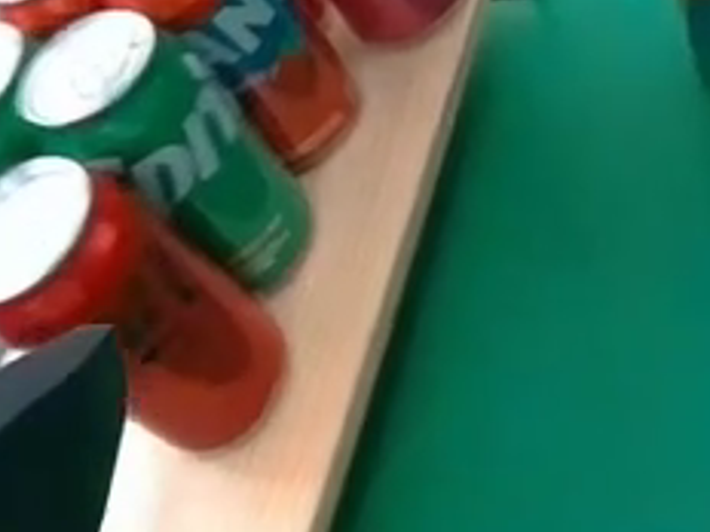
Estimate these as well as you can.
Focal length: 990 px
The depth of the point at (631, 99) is 44.3 cm.
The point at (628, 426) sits 36.9 cm from the camera.
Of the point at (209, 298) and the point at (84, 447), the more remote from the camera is the point at (209, 298).
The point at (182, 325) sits 34.2 cm from the camera.
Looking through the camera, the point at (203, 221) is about 37.9 cm away.
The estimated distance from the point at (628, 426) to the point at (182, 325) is 16.7 cm.
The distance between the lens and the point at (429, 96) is 44.0 cm.
